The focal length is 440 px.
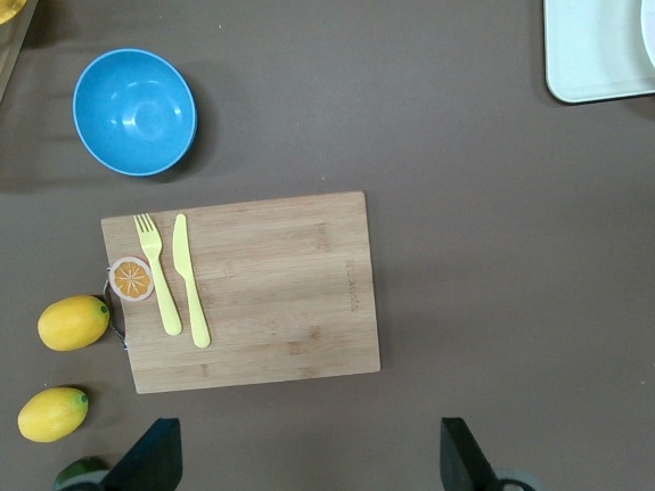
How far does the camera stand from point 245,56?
53.5cm

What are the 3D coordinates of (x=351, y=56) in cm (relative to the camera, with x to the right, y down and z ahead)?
(2.9, -22.5, 53.3)

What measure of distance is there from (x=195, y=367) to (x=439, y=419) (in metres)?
0.339

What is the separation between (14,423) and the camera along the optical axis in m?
0.612

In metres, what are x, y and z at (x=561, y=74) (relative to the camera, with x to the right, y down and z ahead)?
(0.282, -0.206, 0.529)

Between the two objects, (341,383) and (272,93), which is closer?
(272,93)

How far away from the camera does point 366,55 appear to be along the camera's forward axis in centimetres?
53.2

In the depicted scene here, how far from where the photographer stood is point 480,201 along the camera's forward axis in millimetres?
554

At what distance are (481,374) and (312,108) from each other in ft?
1.350

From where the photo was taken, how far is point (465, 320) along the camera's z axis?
1.891 ft

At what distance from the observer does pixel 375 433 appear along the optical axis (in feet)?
1.977

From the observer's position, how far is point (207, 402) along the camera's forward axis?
601 mm

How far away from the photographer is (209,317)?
571 mm

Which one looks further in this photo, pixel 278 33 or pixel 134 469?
pixel 278 33

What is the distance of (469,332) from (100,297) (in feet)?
1.604

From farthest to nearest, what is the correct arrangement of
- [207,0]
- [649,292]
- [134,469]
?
[649,292]
[207,0]
[134,469]

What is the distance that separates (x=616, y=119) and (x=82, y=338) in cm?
71.1

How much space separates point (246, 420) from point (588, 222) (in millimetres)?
525

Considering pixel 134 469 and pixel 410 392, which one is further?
pixel 410 392

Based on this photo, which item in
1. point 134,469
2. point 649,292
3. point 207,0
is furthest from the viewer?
point 649,292

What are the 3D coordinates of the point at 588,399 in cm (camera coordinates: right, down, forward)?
(36.1, 21.3, 58.9)

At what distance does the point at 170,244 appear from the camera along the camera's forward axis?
55.5 centimetres

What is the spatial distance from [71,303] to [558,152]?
629 mm
